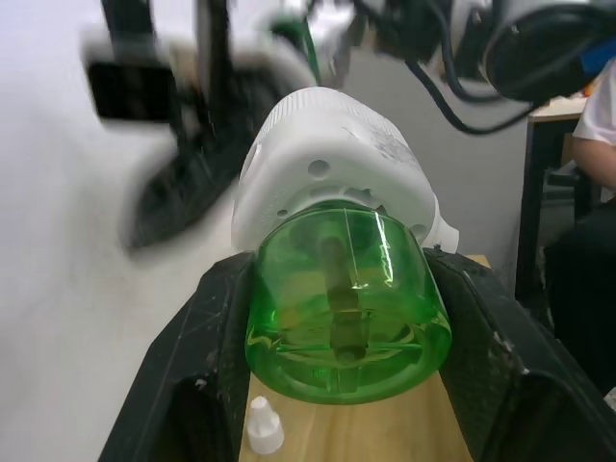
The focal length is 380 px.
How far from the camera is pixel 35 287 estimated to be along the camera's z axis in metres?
0.19

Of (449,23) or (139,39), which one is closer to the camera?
(139,39)

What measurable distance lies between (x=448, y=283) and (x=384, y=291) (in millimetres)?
17

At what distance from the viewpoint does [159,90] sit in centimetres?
17.4

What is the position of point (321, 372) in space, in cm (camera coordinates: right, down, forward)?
(0.3, 3.0, 8.1)

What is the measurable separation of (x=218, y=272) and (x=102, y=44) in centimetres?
13.8

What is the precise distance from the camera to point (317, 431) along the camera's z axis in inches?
11.37

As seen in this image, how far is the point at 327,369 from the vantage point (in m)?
0.08

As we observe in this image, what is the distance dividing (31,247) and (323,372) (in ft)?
0.61

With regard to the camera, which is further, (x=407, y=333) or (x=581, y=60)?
(x=581, y=60)

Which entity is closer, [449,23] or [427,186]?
[427,186]

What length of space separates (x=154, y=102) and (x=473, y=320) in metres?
0.17

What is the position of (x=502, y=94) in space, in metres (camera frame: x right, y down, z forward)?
(0.131, -0.090, 0.248)

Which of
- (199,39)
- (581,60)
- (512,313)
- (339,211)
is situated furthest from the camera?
(581,60)

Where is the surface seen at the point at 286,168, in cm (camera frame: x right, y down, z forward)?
(-0.5, -1.5, 9.4)

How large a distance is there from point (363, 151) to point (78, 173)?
0.20 m

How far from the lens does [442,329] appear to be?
7.2 cm

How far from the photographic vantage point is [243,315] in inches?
3.08

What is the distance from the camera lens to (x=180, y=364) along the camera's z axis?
2.34 inches

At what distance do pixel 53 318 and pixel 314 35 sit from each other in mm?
214

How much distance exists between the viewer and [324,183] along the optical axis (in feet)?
0.32

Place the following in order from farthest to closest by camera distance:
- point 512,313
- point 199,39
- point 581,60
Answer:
point 581,60 > point 199,39 > point 512,313

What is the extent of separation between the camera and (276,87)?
0.571 feet
